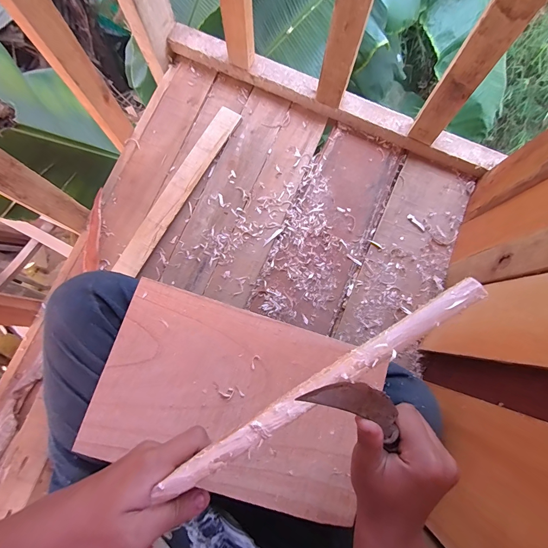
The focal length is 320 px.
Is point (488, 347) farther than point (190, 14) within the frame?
No

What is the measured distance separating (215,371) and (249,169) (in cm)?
44.8

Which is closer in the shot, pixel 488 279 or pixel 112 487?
pixel 112 487

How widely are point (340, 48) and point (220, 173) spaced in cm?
31.2

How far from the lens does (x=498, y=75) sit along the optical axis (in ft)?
4.567

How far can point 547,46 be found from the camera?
1.811 meters

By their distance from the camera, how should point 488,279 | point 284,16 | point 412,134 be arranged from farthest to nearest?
point 284,16, point 412,134, point 488,279

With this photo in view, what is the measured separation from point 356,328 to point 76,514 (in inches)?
19.59

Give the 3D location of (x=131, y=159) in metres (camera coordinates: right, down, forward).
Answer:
(-0.301, -0.242, 0.682)

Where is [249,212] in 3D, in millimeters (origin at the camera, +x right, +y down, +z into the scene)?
(-50, -127, 669)

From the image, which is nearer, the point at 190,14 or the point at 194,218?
the point at 194,218

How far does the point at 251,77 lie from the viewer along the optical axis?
27.09 inches

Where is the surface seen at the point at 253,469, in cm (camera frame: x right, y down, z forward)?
(-2.3, 22.4, 37.2)

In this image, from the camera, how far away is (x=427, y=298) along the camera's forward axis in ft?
2.058

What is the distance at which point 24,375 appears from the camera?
0.608 meters

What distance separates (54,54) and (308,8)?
3.509 feet

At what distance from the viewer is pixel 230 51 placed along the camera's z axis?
638 mm

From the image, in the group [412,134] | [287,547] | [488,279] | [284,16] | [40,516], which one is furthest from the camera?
[284,16]

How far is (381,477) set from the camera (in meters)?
0.250

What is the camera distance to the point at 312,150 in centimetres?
69.1

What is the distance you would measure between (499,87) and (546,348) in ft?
5.073

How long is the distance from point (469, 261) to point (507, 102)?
2206mm

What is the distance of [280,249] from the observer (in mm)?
653
